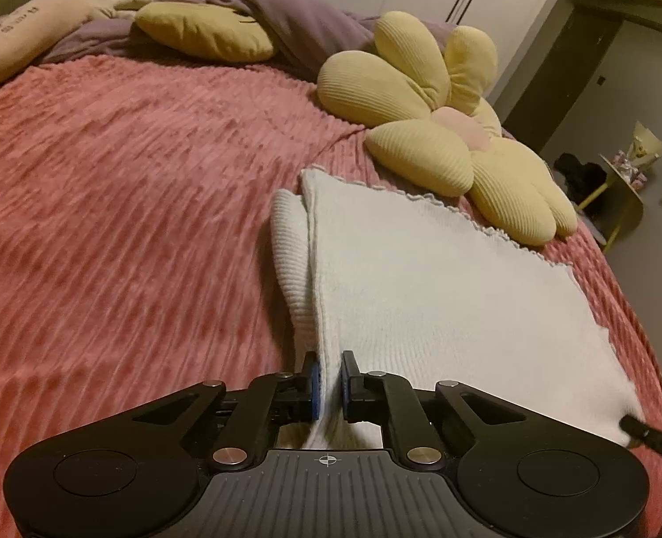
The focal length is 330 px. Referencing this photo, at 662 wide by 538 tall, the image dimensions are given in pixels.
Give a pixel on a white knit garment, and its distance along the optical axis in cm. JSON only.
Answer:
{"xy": [439, 271], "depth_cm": 26.1}

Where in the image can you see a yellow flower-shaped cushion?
(436, 121)

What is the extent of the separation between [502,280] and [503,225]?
0.451ft

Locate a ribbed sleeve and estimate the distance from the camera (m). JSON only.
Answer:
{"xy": [288, 250], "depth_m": 0.194}

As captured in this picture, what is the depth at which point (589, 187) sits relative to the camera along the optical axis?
1716 mm

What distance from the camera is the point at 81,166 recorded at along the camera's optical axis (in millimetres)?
237

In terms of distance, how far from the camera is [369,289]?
211 mm

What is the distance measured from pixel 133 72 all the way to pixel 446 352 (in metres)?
0.595

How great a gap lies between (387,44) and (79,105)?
489 millimetres

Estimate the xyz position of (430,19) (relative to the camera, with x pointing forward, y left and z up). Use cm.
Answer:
(148.1, -59.6, 148.8)

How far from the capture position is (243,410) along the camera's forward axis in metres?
0.079

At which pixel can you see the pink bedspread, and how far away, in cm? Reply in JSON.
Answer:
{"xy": [127, 219], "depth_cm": 22.3}

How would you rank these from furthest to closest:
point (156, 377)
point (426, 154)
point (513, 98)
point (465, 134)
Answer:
point (513, 98)
point (465, 134)
point (426, 154)
point (156, 377)

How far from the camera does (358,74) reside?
18.07 inches

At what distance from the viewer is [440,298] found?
23.9 centimetres

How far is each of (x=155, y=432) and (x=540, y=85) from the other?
4186 millimetres

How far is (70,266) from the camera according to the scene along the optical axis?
0.180 metres

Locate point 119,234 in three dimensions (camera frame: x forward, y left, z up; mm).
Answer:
(214, 160, 28)

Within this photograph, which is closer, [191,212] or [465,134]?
[191,212]

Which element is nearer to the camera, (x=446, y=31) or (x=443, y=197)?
(x=443, y=197)

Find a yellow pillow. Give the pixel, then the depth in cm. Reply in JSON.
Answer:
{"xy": [202, 31], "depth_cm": 43.3}

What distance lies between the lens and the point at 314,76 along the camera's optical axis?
0.562 metres
